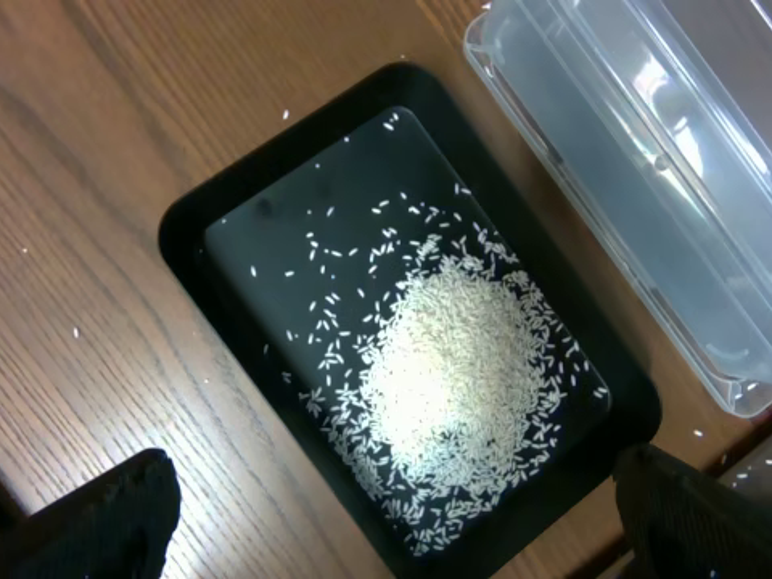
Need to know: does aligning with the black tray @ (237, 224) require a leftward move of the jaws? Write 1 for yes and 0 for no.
1
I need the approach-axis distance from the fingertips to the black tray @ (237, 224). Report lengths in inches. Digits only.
9
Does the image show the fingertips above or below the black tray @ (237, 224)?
below
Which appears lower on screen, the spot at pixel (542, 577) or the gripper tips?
the spot at pixel (542, 577)
